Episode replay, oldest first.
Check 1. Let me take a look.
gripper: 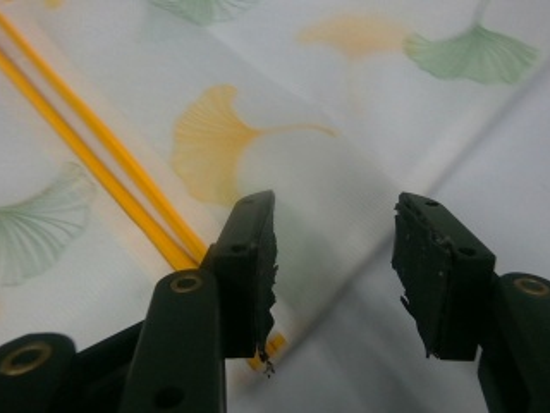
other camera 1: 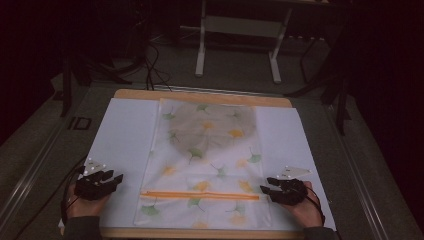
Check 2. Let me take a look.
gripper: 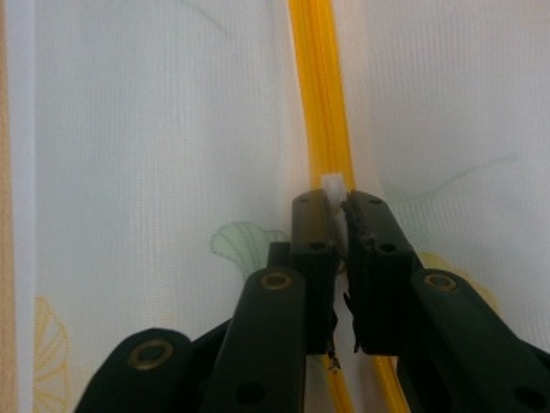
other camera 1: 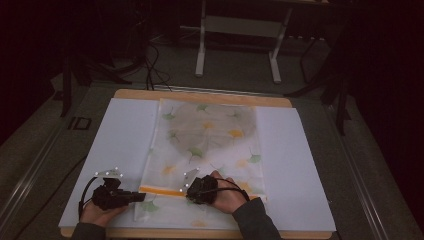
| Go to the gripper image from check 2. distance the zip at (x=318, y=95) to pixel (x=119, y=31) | 7.1 cm. |
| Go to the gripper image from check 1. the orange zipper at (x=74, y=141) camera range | 16.4 cm. |
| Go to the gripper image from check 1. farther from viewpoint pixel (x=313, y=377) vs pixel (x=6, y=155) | Pixel (x=6, y=155). |
